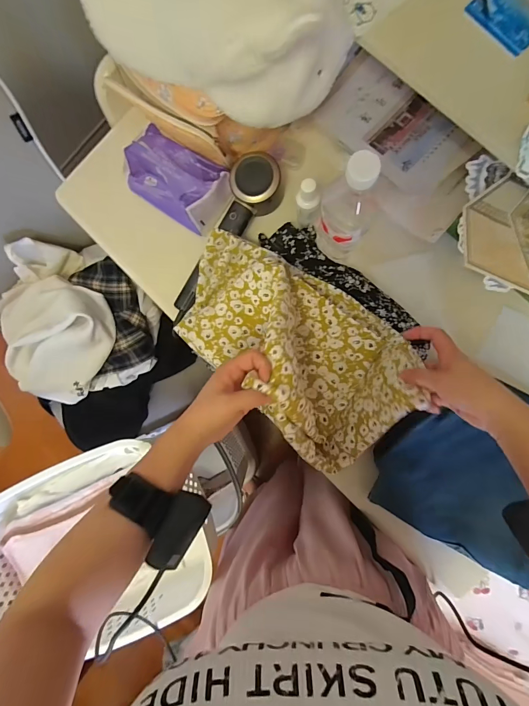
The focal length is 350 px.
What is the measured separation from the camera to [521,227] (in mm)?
454

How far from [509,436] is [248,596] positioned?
324 millimetres

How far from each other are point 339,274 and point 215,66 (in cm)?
28.8

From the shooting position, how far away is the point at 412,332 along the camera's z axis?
425mm

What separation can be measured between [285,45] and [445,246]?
32.3cm

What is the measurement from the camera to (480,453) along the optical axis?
0.466 metres

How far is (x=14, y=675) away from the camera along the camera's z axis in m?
0.240

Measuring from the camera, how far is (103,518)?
0.325 m

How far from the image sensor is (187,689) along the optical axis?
199 mm

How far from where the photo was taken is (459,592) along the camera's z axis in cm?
51.2

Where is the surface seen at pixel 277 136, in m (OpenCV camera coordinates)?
(0.021, -0.341, 0.545)

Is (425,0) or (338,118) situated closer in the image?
(425,0)

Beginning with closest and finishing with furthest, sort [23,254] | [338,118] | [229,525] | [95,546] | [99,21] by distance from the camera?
[95,546]
[99,21]
[338,118]
[23,254]
[229,525]

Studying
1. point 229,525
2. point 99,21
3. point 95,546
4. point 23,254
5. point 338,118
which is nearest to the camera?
point 95,546

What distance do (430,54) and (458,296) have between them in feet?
0.981

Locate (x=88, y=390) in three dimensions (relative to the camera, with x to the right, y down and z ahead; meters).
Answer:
(-0.431, 0.092, 0.846)

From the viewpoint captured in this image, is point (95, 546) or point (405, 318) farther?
point (405, 318)

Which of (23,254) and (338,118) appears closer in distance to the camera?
(338,118)

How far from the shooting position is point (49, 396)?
845mm

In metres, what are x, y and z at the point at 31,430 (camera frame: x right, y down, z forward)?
(-1.238, 0.413, 1.839)

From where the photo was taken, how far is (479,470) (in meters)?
0.467

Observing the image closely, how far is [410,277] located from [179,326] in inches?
14.23

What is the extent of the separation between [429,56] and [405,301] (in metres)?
0.304
